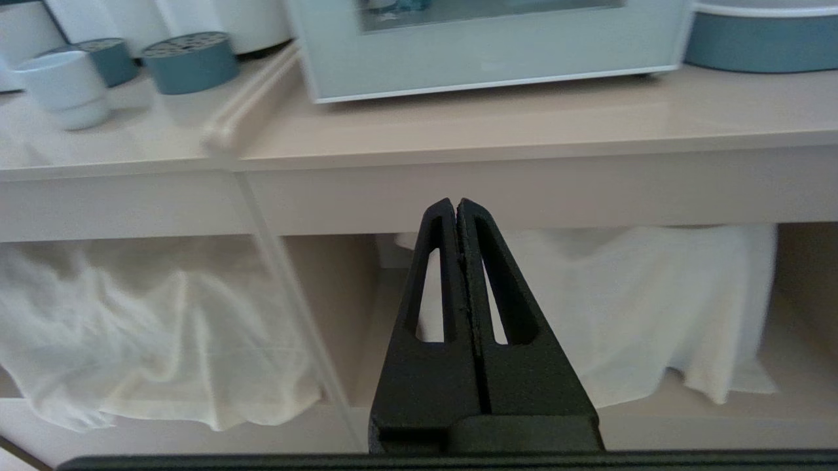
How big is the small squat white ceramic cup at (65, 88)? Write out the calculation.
Physical span ≈ 10.0 cm
Edge pixels: (46, 55), (88, 127)
Span in pixels = √((88 − 46)² + (127 − 55)²) = 83 px
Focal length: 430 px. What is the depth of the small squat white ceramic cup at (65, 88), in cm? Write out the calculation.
Depth = focal length × physical span / span in pixels = 430 × 10.0 / 83 = 51.8 cm
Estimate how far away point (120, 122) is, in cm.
51.7
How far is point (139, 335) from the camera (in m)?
0.768
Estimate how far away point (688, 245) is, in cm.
55.3
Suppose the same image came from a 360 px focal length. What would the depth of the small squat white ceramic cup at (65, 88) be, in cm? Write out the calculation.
Depth = focal length × physical span / span in pixels = 360 × 10.0 / 83 = 43.4 cm
